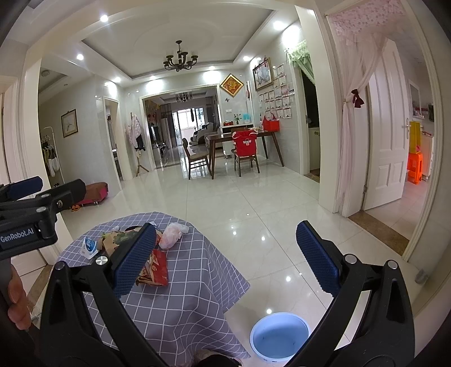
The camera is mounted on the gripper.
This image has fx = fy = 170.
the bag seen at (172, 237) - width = 4.8 centimetres
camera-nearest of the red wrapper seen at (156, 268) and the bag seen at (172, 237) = the red wrapper
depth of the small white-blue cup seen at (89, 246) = 39.2 centimetres
